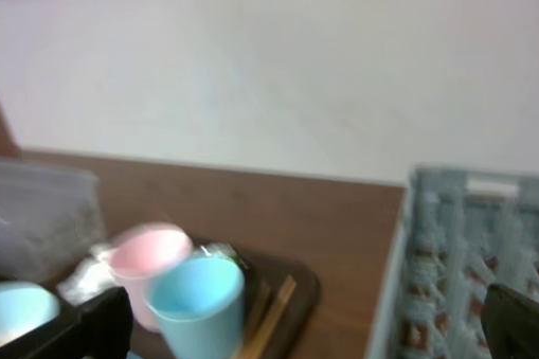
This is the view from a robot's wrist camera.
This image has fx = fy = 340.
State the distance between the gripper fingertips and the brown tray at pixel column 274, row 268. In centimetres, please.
~34.5 cm.
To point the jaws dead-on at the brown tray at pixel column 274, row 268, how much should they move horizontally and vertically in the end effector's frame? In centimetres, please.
Left by 4.4 cm, down by 19.8 cm.
